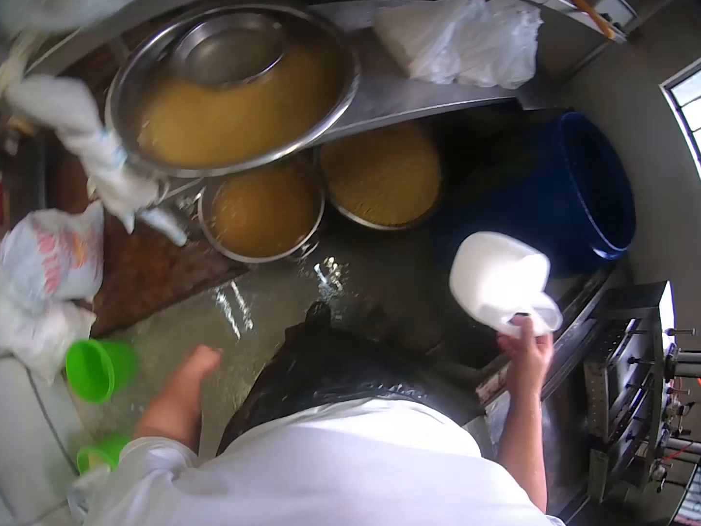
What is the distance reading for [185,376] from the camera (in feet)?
1.55

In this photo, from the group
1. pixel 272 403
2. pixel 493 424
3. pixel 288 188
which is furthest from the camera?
pixel 288 188

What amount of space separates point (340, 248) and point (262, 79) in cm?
97.6

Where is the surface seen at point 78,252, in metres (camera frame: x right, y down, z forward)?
(-1.153, -0.059, 0.878)

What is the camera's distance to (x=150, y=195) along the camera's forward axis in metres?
0.50

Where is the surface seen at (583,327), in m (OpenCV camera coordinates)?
(0.772, 0.200, 0.744)

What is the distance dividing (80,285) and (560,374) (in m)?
1.79

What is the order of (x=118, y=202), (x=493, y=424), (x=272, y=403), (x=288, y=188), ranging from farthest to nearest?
(x=288, y=188), (x=493, y=424), (x=118, y=202), (x=272, y=403)

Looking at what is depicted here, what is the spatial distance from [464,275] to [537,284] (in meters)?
0.15

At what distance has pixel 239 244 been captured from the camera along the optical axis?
1.04 m

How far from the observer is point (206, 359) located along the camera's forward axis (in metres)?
0.56

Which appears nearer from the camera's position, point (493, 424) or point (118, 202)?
point (118, 202)

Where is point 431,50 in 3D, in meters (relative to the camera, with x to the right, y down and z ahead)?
(0.216, -0.543, 0.602)

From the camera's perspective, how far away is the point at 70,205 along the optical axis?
0.85m

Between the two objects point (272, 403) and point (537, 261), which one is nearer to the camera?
point (272, 403)

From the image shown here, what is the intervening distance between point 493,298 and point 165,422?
58.8cm

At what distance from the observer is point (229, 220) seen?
3.403ft

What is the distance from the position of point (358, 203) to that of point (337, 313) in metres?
0.56

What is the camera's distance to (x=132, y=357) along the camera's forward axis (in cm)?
119.3

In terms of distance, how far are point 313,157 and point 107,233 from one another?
3.369ft

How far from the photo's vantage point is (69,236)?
2.757ft

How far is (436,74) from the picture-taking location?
697mm
